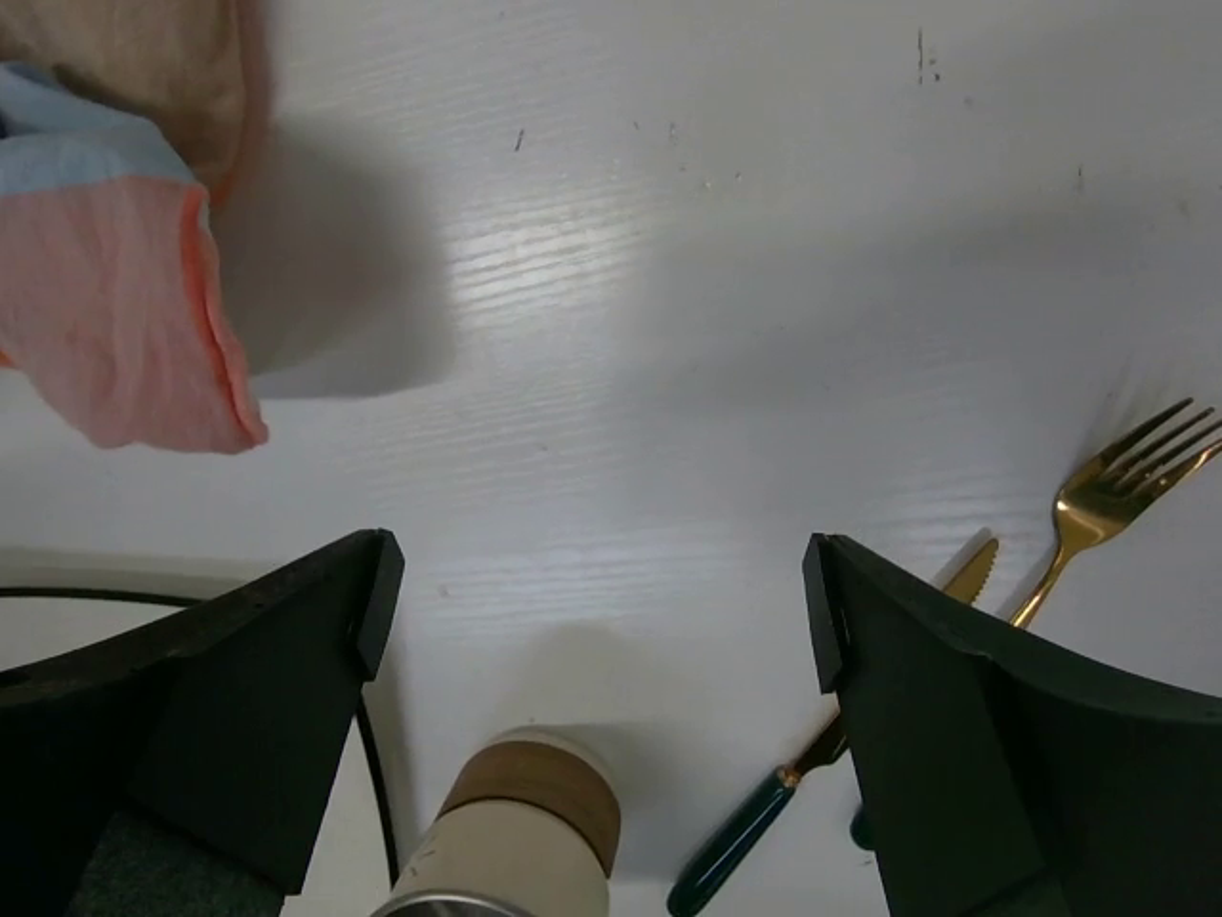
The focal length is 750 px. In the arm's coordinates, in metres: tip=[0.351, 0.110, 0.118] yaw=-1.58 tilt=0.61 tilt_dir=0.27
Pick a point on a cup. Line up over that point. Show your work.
Cup: pixel (516, 831)
Going straight down, the gripper lands at: (671, 423)
Error right in the picture ~ -0.042 m
Error up in the picture ~ -0.127 m
Picture right, in the arm's axes = (cos(yaw), sin(yaw)) = (cos(-1.58), sin(-1.58)) = (-0.009, -1.000)
Picture up, in the arm's axes = (-sin(yaw), cos(yaw)) = (1.000, -0.009)
Move = error right * picture right + error up * picture up = -0.042 * (-0.009, -1.000) + (-0.127) * (1.000, -0.009) = (-0.127, 0.043) m
Target = tip + move = (0.351, 0.110) + (-0.127, 0.043) = (0.224, 0.153) m
Distance to move = sqrt((-0.127)**2 + 0.043**2) = 0.134 m
Lined up to begin with (within 0.02 m)? 0.134 >= 0.02, so no
